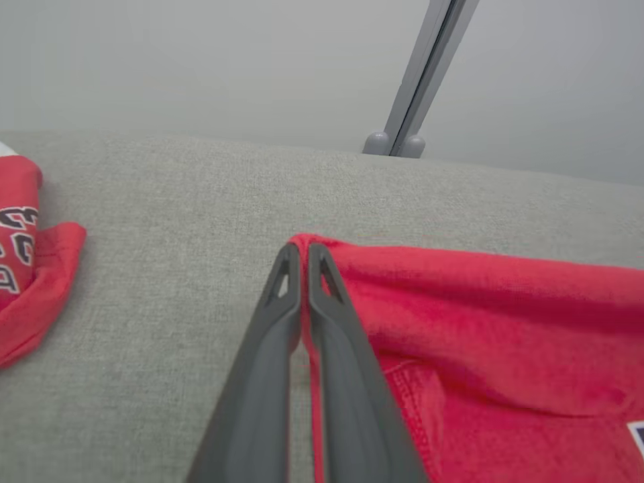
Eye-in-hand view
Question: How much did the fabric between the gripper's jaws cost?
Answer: The photo can't show what the fabric cost, so I can't tell.

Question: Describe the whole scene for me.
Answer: A dark gripper reaches in from the bottom edge, with its tips at the edge of a piece of red fabric lying on a grey textured surface. Another piece of red fabric with white and black markings is at the left edge. Behind the surface is a plain pale grey background, with a pair of grey bars with rounded ends near the top.

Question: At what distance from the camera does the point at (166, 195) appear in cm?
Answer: 21.2 cm, roughly.

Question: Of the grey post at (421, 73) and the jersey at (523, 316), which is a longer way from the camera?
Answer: The grey post is deeper.

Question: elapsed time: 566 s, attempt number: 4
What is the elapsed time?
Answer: The elapsed time is 566 s.

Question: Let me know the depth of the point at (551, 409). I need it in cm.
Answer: Roughly 15.1 cm.

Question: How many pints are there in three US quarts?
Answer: There are six US pints in three US quarts.

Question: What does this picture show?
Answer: It shows a gripper at the edge of a red cloth on a grey surface, with more red cloth off to the left.

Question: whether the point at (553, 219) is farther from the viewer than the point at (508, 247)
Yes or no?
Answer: Yes

